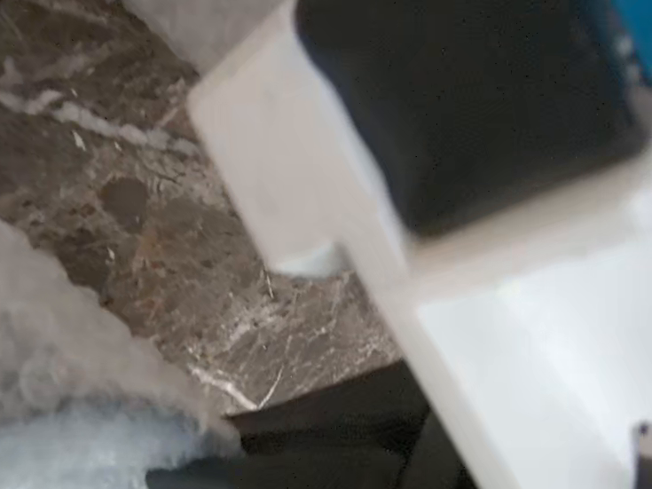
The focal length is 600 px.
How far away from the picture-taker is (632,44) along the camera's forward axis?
64mm

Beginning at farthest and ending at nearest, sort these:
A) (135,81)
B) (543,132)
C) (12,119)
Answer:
(135,81) > (12,119) > (543,132)

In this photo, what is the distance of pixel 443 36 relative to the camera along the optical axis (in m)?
0.06

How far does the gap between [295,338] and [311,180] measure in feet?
0.55

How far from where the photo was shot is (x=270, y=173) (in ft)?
0.25

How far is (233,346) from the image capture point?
21.4cm

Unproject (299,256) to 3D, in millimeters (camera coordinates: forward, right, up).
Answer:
(78, -4, -2)

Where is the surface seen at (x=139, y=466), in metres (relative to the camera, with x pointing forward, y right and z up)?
(0.131, -0.044, -0.049)

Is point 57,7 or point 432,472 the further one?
point 57,7

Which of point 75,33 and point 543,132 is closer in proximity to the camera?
point 543,132

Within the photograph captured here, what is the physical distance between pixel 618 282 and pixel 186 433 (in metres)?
0.09

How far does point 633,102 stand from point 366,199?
0.087 feet

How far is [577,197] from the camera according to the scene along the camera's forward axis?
6.2 centimetres

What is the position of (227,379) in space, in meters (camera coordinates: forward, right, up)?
(0.211, -0.037, -0.047)

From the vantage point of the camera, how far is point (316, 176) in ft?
0.24

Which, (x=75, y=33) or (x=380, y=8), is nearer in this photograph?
(x=380, y=8)

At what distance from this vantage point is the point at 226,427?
0.14 m

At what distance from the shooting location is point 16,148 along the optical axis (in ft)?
0.53

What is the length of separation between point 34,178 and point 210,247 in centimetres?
6.4

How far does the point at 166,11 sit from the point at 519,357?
0.14m

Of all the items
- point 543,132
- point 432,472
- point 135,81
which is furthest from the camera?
point 135,81

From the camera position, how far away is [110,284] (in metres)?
0.18
